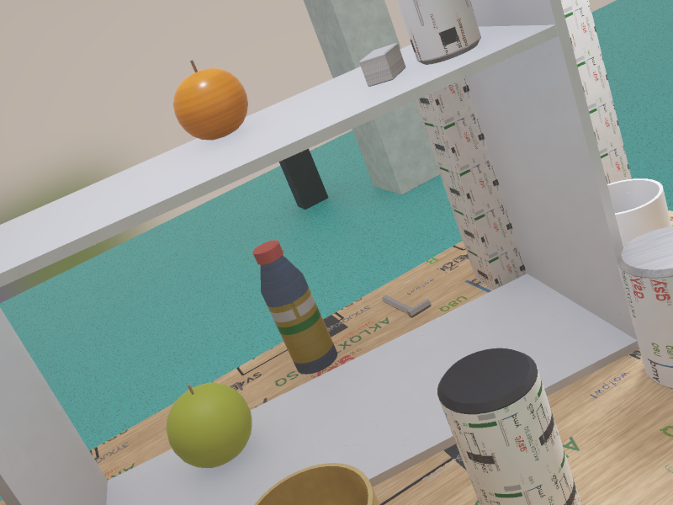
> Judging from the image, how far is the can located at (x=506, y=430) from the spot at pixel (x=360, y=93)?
About 11.1 inches apart.
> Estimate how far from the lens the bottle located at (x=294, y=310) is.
30.6 inches, roughly.
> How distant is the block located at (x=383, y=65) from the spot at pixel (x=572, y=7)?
The distance is about 11.2 inches.
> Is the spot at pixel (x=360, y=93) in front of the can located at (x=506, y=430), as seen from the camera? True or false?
false
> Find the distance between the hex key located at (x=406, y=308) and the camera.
33.2 inches from the camera.
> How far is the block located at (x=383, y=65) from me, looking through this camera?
Looks like 22.6 inches.
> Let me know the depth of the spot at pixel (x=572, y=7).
About 29.4 inches.
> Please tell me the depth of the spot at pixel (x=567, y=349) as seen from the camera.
I'd say 26.0 inches.
